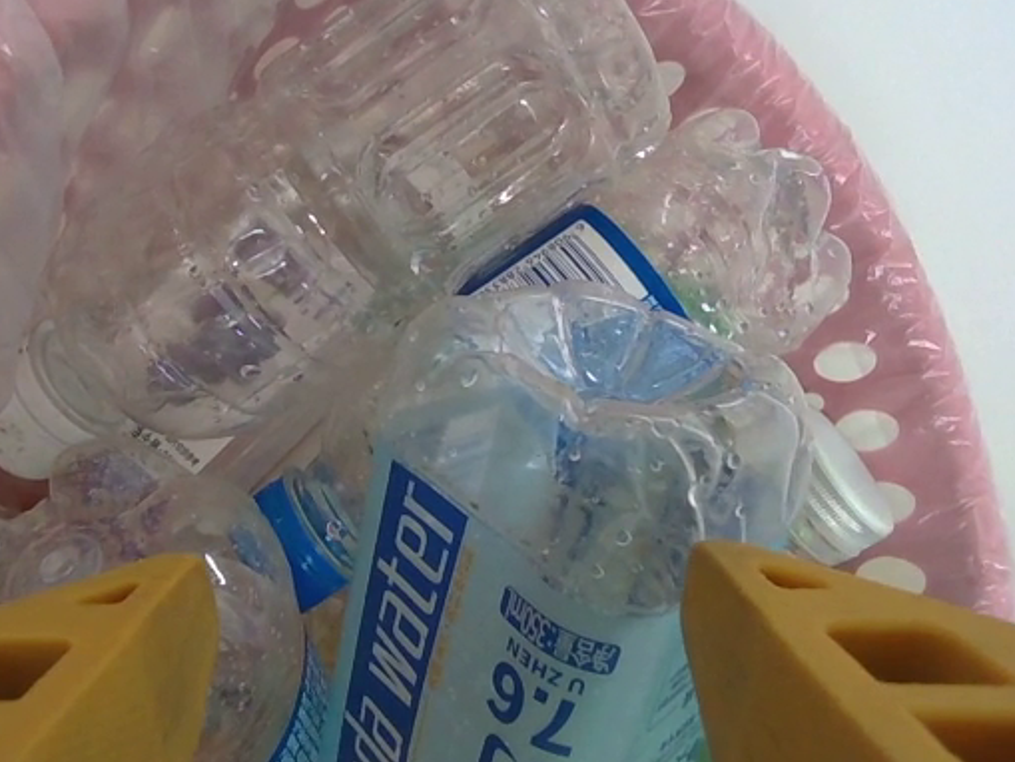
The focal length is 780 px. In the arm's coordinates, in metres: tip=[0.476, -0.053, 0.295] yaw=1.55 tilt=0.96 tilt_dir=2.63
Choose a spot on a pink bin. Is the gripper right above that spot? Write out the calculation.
Pink bin: pixel (114, 12)
Going straight down, the gripper lands at: (359, 581)
Gap right in the image ≈ -0.046 m
Gap up in the image ≈ 0.075 m
Image right, in the arm's axes = (cos(yaw), sin(yaw)) = (cos(1.55), sin(1.55)) = (0.021, 1.000)
Image up, in the arm's axes = (-sin(yaw), cos(yaw)) = (-1.000, 0.021)
Move = gap right · image right + gap up · image up = -0.046 · (0.021, 1.000) + 0.075 · (-1.000, 0.021) = (-0.076, -0.044) m
New position = tip + move = (0.476, -0.053) + (-0.076, -0.044) = (0.400, -0.097) m
Distance to move = √((-0.076)² + (-0.044)²) = 0.088 m
Lined up (within 0.02 m)? 0.088 ≥ 0.02, so no
